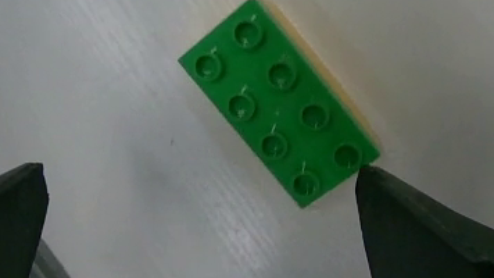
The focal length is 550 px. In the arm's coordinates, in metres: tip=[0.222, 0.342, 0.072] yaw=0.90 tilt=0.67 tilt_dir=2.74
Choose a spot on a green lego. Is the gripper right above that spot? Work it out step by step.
Green lego: pixel (250, 67)
Going straight down, the gripper lands at: (237, 126)
Gap right in the picture ≈ 0.009 m
Gap up in the picture ≈ 0.027 m
Picture right, in the arm's axes = (cos(yaw), sin(yaw)) = (cos(0.90), sin(0.90)) = (0.622, 0.783)
Picture up, in the arm's axes = (-sin(yaw), cos(yaw)) = (-0.783, 0.622)
Move = gap right × picture right + gap up × picture up = 0.009 × (0.622, 0.783) + 0.027 × (-0.783, 0.622) = (-0.016, 0.024) m
Goal = tip + move = (0.222, 0.342) + (-0.016, 0.024) = (0.206, 0.366) m
Length of the move = √((-0.016)² + 0.024²) = 0.029 m
Lined up (within 0.02 m)? 0.029 ≥ 0.02, so no
